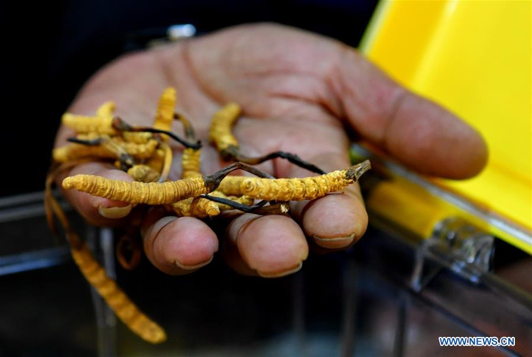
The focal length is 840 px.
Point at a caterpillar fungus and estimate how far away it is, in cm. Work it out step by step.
Position in the image: (153, 187)
Edges: (64, 187), (268, 175)
Span in the image = sqrt((268 - 64)^2 + (187 - 175)^2) = 204 px
Actual span ≈ 5.0 cm
Distance from the camera = focal length * actual span / span in the image = 840 * 5.0 / 204 = 20.6 cm
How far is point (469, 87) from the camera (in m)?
0.278
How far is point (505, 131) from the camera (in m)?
0.266
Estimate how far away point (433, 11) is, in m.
0.284
